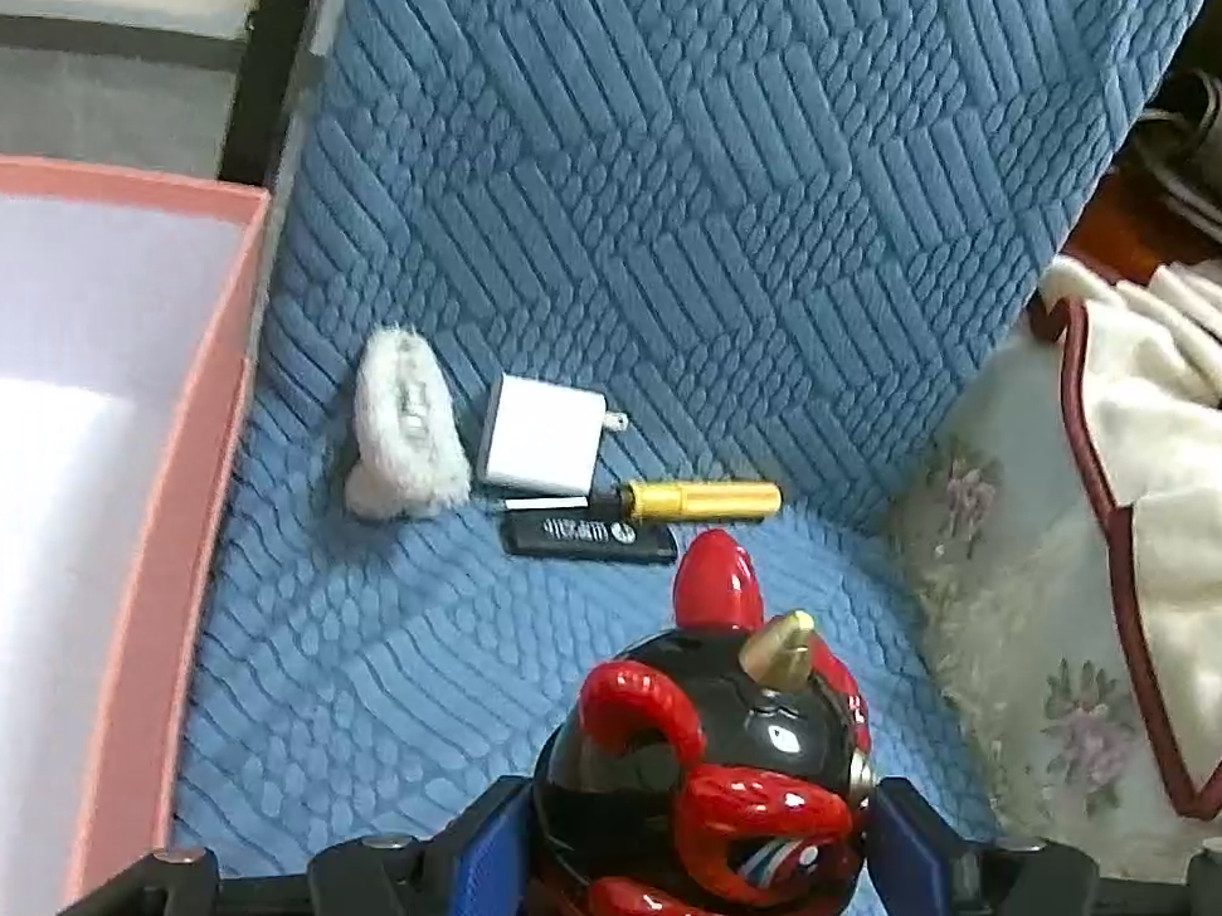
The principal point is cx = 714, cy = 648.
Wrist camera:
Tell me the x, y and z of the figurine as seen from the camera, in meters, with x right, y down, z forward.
(0.000, 0.026, 0.118)
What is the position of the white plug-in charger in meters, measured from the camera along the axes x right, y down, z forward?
(-0.080, -0.072, 0.450)
